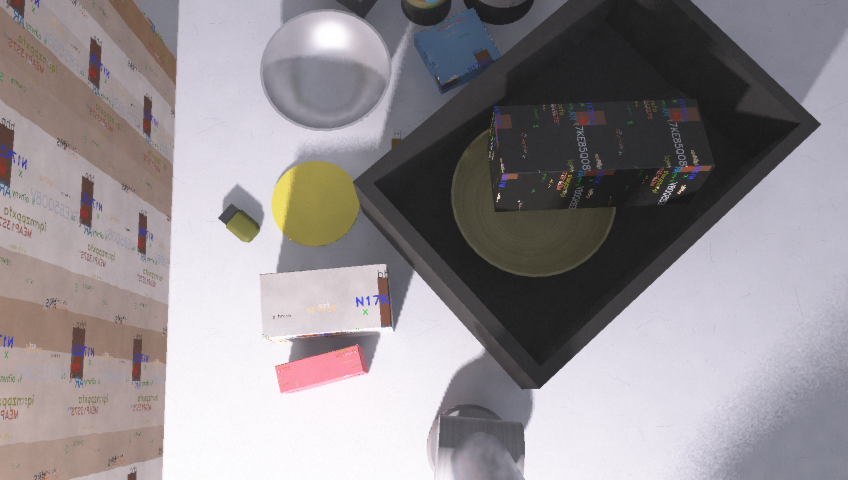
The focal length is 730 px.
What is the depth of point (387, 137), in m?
0.833
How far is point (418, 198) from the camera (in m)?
0.815
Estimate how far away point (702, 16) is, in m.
0.735
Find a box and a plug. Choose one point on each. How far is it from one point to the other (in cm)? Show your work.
Box: pixel (321, 369), depth: about 71.2 cm
Plug: pixel (240, 223), depth: about 79.6 cm
Gap across the image: about 17.6 cm
Depth gap = 79.6 - 71.2 = 8.4 cm
Total distance = sqrt(gap across the image^2 + depth gap^2) = sqrt(17.6^2 + 8.4^2) = 19.5 cm
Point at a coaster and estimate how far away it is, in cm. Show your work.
Location: (315, 203)
Opposite edges: (302, 163), (326, 244)
Apparent size = sqrt((326 - 302)^2 + (244 - 163)^2) = 84 px
Real size: about 9.8 cm
Depth = focal length * real size / apparent size = 730 * 9.8 / 84 = 85.2 cm
